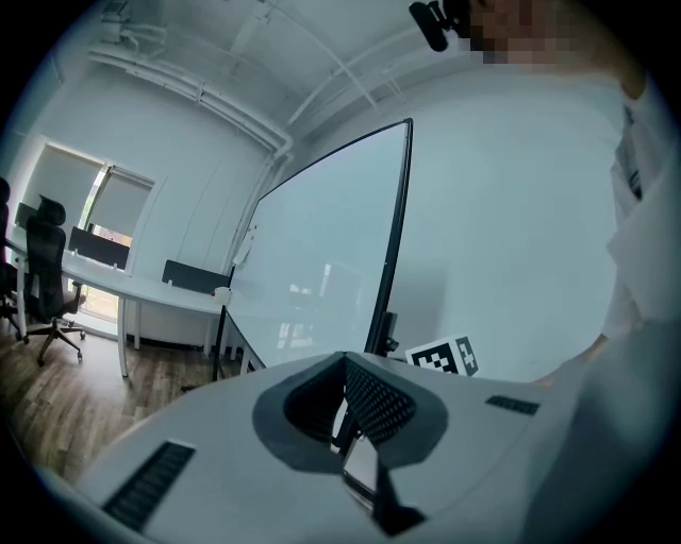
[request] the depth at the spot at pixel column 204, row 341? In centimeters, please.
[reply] The spot at pixel column 204, row 341 sits about 149.9 cm away.
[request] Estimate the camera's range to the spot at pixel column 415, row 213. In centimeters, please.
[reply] 79.8 cm, roughly.
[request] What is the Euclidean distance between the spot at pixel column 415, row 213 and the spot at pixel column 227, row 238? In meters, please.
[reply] Straight line: 1.904 m.
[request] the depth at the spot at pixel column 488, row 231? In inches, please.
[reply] Depth: 21.3 in.
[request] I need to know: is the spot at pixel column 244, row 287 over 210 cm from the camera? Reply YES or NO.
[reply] NO
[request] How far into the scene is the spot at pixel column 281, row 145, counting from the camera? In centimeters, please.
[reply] 171.4 cm or so.
